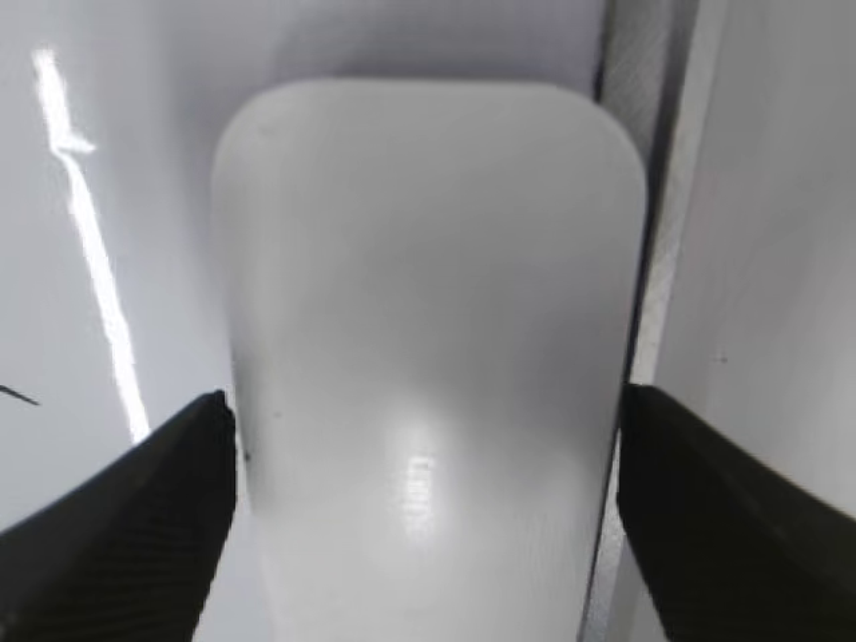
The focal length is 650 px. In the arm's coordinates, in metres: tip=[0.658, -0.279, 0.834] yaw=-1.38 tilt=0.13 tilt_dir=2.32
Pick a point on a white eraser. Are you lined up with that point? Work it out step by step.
White eraser: pixel (428, 348)
Where the gripper would land: (424, 434)
Gap right in the image ≈ 0.000 m
Gap up in the image ≈ 0.023 m
Image right, in the arm's axes = (cos(yaw), sin(yaw)) = (cos(-1.38), sin(-1.38)) = (0.190, -0.982)
Image up, in the arm's axes = (-sin(yaw), cos(yaw)) = (0.982, 0.190)
Move = gap right * image right + gap up * image up = 0.000 * (0.190, -0.982) + 0.023 * (0.982, 0.190) = (0.023, 0.004) m
Goal = tip + move = (0.658, -0.279) + (0.023, 0.004) = (0.681, -0.275) m
Distance to move = sqrt(0.023^2 + 0.004^2) = 0.023 m
Lined up (within 0.02 m)? 0.023 >= 0.02, so no
